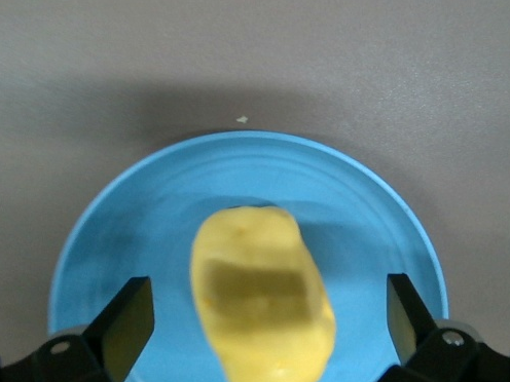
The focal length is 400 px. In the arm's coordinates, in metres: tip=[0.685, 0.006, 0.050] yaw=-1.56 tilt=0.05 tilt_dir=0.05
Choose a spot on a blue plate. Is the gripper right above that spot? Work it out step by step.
Blue plate: at (363, 235)
Where the gripper would land: (274, 257)
Offset right in the image ≈ 0.047 m
Offset up in the image ≈ 0.004 m
Image right, in the arm's axes = (cos(yaw), sin(yaw)) = (cos(-1.56), sin(-1.56)) = (0.011, -1.000)
Image up, in the arm's axes = (-sin(yaw), cos(yaw)) = (1.000, 0.011)
Move = offset right × image right + offset up × image up = 0.047 × (0.011, -1.000) + 0.004 × (1.000, 0.011) = (0.005, -0.047) m
Target = tip + move = (0.685, 0.006) + (0.005, -0.047) = (0.690, -0.041) m
Distance to move = √(0.005² + (-0.047)²) = 0.047 m
Lined up (within 0.02 m)? 0.047 ≥ 0.02, so no
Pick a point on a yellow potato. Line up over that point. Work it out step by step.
Yellow potato: at (263, 305)
Where the gripper would land: (274, 257)
Offset right in the image ≈ -0.005 m
Offset up in the image ≈ -0.022 m
Image right, in the arm's axes = (cos(yaw), sin(yaw)) = (cos(-1.56), sin(-1.56)) = (0.011, -1.000)
Image up, in the arm's axes = (-sin(yaw), cos(yaw)) = (1.000, 0.011)
Move = offset right × image right + offset up × image up = -0.005 × (0.011, -1.000) + (-0.022) × (1.000, 0.011) = (-0.022, 0.005) m
Target = tip + move = (0.685, 0.006) + (-0.022, 0.005) = (0.663, 0.011) m
Distance to move = √((-0.022)² + 0.005²) = 0.023 m
Lined up before the move (within 0.02 m)? 0.023 ≥ 0.02, so no
